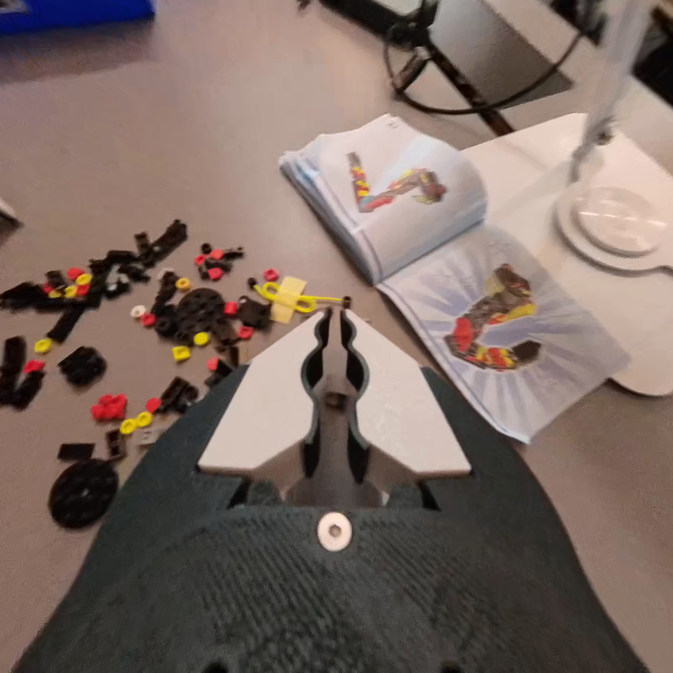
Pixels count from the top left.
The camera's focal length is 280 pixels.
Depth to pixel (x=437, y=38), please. 0.302 m
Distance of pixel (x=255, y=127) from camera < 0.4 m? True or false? true
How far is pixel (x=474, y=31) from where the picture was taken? 0.307 m
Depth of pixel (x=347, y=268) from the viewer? 0.202 m
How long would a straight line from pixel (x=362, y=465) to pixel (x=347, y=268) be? 0.152 m
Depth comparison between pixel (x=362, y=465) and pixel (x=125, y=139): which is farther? pixel (x=125, y=139)
